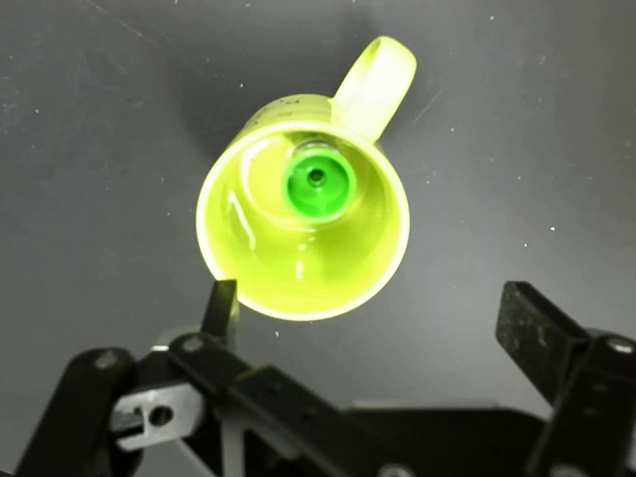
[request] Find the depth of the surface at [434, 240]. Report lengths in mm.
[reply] 305 millimeters.
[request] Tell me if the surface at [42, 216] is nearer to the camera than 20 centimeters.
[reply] No.
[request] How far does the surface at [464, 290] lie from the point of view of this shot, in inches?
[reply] 12.6 inches.
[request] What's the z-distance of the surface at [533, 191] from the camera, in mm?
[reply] 293 millimeters.
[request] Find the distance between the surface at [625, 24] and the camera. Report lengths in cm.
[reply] 25.9 centimeters.
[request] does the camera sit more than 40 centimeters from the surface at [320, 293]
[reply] No.
